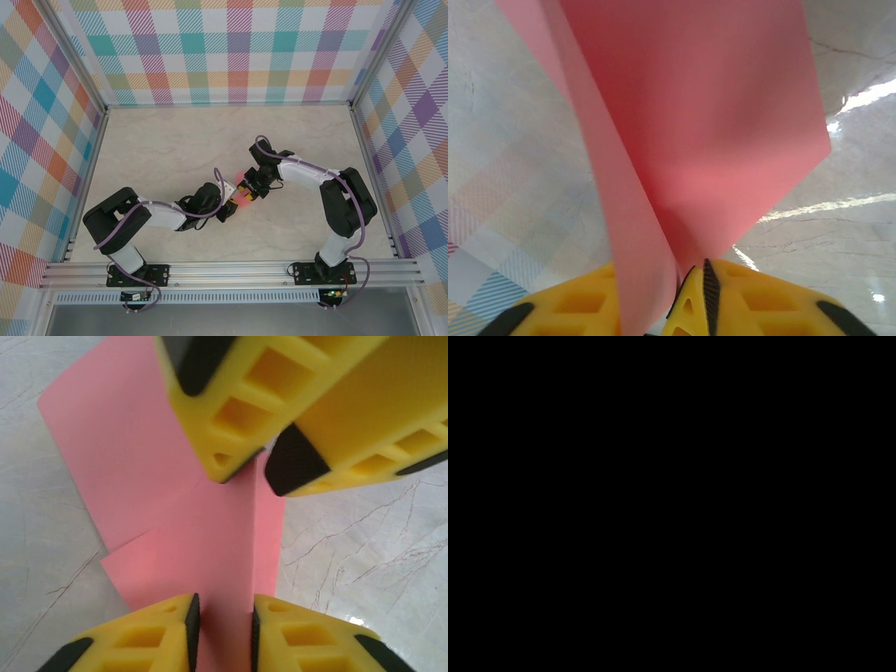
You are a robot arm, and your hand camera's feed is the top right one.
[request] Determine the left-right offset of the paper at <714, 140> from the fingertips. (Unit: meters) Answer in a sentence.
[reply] The sideways correction needed to align the end effector with the paper at <714, 140> is 0.015 meters right.
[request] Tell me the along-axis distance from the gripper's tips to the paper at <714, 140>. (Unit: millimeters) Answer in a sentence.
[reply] Measured along the approach axis, the fingertips are short of the paper at <714, 140> by 26 millimeters.
